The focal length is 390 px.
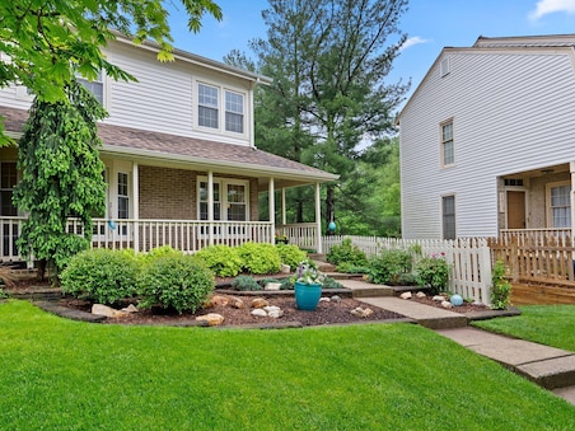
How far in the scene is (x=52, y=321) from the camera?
453 cm

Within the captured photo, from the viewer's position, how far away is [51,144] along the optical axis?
6840 mm

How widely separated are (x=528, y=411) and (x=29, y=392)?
400 centimetres

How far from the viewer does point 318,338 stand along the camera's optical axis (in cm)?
438

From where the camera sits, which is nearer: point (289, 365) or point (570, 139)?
point (289, 365)

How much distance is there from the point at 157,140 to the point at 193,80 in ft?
9.82

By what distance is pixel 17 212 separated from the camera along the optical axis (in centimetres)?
920

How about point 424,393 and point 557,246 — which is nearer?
point 424,393

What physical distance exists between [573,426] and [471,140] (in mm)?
13125

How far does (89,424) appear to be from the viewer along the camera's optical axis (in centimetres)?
246

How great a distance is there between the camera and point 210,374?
3253mm

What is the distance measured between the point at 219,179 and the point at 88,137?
5983 millimetres

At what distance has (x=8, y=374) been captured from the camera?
118 inches

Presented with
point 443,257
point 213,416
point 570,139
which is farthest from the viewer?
point 570,139

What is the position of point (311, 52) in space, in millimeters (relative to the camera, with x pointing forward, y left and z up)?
(20511, -1184, 8379)

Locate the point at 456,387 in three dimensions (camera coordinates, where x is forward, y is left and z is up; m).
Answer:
(3.57, -1.53, -1.57)

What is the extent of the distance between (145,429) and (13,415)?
92 centimetres

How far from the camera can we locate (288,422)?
2.71 meters

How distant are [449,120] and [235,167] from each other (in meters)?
9.51

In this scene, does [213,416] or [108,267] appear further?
[108,267]

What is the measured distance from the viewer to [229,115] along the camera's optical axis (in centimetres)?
1385

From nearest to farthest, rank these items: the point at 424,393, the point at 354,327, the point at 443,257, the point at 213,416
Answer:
the point at 213,416
the point at 424,393
the point at 354,327
the point at 443,257

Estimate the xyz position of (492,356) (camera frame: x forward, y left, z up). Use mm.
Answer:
(4530, -2359, -1630)
